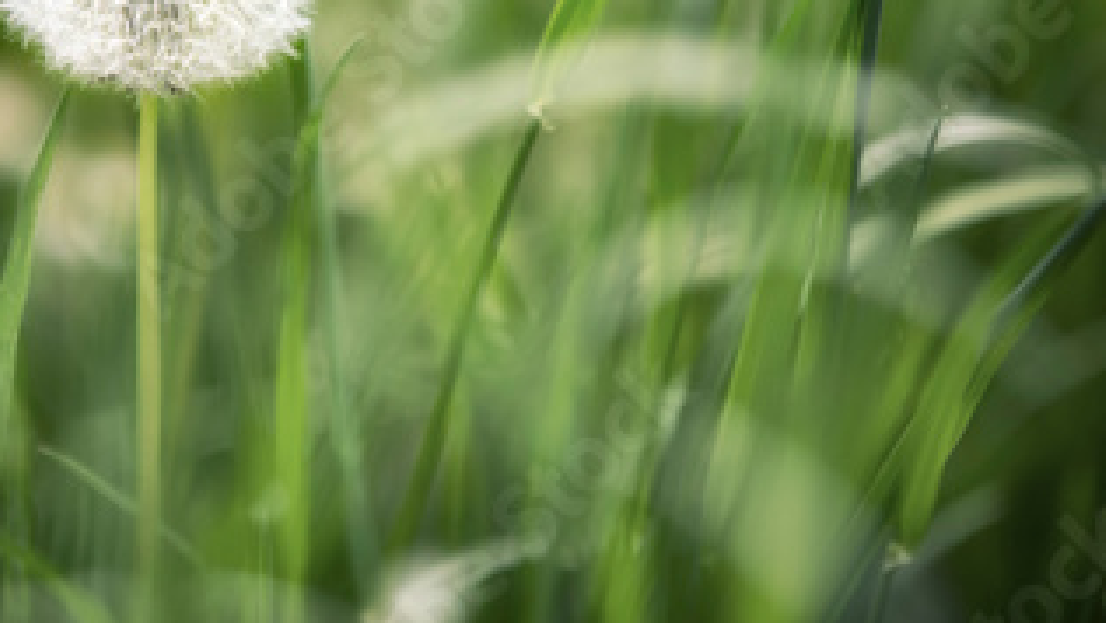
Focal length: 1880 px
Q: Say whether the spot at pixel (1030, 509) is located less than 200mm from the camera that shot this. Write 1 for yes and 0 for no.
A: 0
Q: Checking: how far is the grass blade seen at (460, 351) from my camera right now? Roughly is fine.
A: The grass blade seen at (460, 351) sits about 260mm away.
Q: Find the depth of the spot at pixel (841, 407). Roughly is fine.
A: About 280mm.
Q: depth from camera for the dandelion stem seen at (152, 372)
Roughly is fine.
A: The depth is 247mm.
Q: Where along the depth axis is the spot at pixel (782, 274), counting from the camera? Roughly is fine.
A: Close to 256mm.
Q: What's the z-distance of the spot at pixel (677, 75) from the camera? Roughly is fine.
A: Depth: 299mm.
